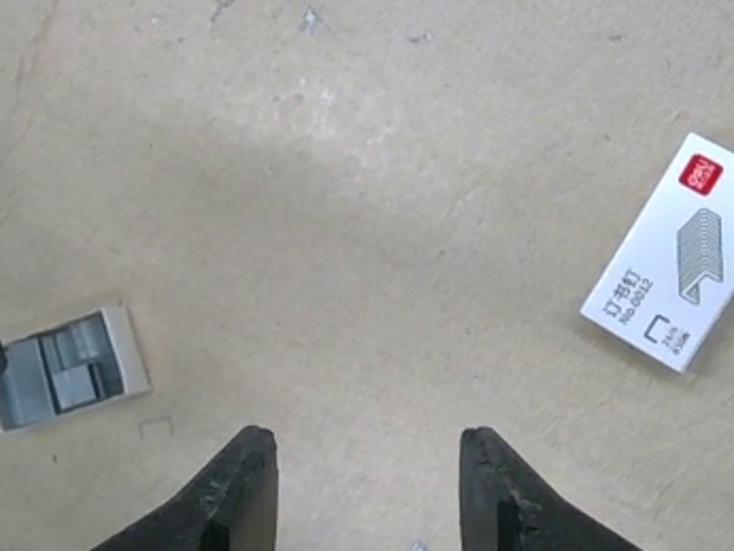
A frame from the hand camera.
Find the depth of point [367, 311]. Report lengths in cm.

The camera sees point [367, 311] at a depth of 28.1 centimeters.

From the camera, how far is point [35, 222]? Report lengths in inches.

The z-distance from the camera to point [35, 222] is 12.7 inches.

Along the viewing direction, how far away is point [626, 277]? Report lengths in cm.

Point [626, 277] lies at roughly 24.0 centimeters from the camera.

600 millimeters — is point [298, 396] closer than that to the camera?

Yes.

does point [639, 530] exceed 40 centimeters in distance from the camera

No.

